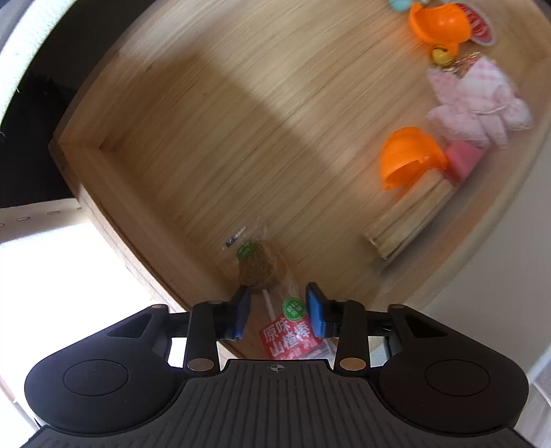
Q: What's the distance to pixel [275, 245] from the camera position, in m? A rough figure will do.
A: 0.19 meters
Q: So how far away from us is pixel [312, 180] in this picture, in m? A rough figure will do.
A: 0.18 meters
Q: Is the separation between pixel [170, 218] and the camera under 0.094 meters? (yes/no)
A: no
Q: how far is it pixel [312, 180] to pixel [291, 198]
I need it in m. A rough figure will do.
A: 0.02 meters
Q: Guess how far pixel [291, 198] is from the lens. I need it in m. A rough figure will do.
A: 0.18 meters
